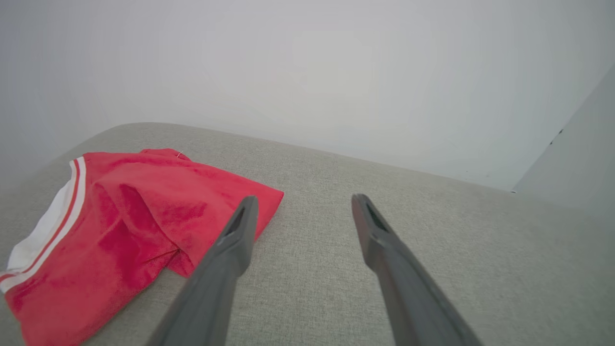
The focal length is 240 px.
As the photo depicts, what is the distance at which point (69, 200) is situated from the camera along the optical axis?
229 millimetres

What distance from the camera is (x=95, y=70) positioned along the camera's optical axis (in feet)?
1.743

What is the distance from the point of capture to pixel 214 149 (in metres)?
0.384

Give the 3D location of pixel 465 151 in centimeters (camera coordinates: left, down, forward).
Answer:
(-42.0, -4.1, 61.4)

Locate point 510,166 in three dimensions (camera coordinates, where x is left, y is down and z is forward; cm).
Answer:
(-57.0, -0.2, 64.0)

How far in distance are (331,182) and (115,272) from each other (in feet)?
0.864

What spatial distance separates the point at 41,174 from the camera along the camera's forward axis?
291mm

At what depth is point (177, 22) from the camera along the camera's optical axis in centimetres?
47.2

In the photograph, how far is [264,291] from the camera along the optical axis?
0.206m

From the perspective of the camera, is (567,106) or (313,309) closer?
(313,309)

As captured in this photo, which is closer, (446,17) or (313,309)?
(313,309)

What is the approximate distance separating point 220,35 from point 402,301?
556 millimetres

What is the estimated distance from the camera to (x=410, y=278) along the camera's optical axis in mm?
64

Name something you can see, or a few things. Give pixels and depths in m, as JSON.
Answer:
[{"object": "garment", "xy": [129, 225], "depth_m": 0.183}]

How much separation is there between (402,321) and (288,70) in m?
0.524

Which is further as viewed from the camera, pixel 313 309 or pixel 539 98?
pixel 539 98

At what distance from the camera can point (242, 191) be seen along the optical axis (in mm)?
262

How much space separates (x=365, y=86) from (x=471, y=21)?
235mm
